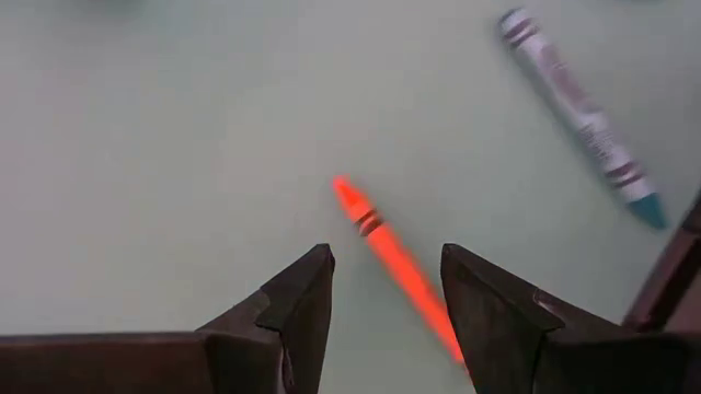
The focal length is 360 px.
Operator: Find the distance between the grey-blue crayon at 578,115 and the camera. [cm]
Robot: About 12.4 centimeters.
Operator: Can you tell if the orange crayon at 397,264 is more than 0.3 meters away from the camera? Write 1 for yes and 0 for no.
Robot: 0
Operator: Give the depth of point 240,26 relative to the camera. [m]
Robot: About 0.138 meters.
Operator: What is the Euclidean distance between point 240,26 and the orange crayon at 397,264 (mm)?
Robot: About 109 millimeters.
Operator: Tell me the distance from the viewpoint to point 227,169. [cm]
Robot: About 13.6 centimeters.
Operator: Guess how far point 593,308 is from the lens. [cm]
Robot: About 12.0 centimeters.
